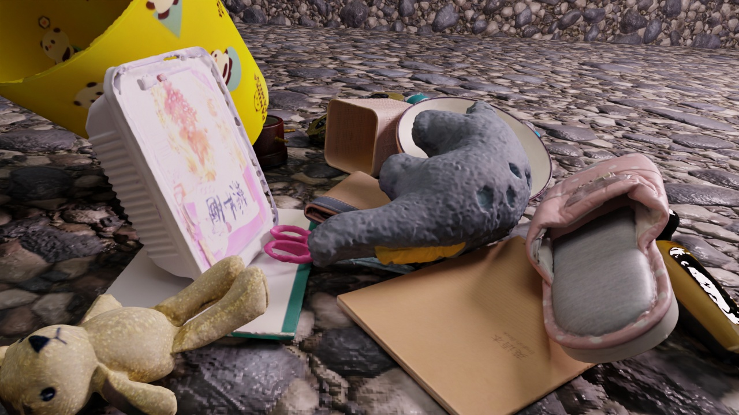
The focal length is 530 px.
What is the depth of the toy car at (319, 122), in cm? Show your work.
Opposite edges: (309, 140), (398, 93)
Physical span parallel to the image plane: about 15.2 cm
Apparent span = sqrt((398 - 309)^2 + (140 - 93)^2) = 101 px
Depth = focal length * physical span / apparent span = 530 * 15.2 / 101 = 79.8 cm
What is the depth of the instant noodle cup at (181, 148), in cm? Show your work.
Opposite edges: (158, 54), (247, 263)
Physical span parallel to the image plane: about 18.1 cm
Apparent span = sqrt((247 - 158)^2 + (263 - 54)^2) = 227 px
Depth = focal length * physical span / apparent span = 530 * 18.1 / 227 = 42.3 cm
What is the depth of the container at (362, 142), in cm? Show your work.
Opposite edges: (327, 105), (411, 105)
Physical span parallel to the image plane: about 11.1 cm
Apparent span = 411 - 327 = 84 px
Depth = focal length * physical span / apparent span = 530 * 11.1 / 84 = 70.0 cm
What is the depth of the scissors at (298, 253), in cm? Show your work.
Opposite edges: (264, 248), (414, 268)
Physical span parallel to the image plane: about 13.0 cm
Apparent span = sqrt((414 - 264)^2 + (268 - 248)^2) = 151 px
Depth = focal length * physical span / apparent span = 530 * 13.0 / 151 = 45.6 cm
